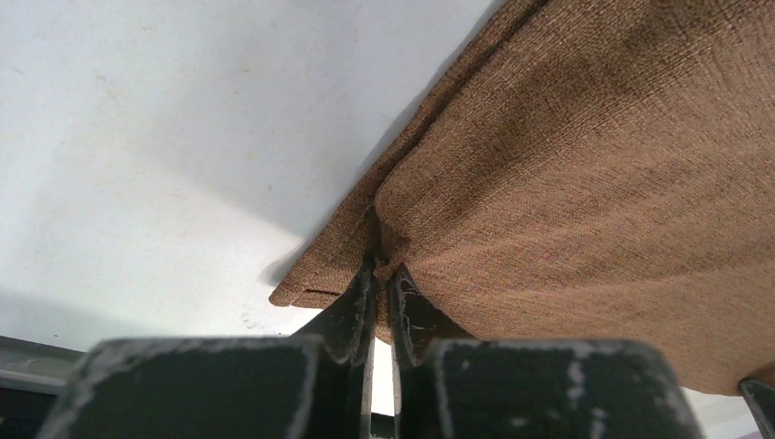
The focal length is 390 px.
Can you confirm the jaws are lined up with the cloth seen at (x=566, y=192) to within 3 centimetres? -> no
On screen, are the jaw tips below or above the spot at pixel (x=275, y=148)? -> In the photo, the jaw tips are below the spot at pixel (x=275, y=148).
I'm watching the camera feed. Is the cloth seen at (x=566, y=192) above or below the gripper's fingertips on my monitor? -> In the image, the cloth seen at (x=566, y=192) is above the gripper's fingertips.
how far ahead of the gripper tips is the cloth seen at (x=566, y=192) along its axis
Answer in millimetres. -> 12 millimetres in the pointing direction.
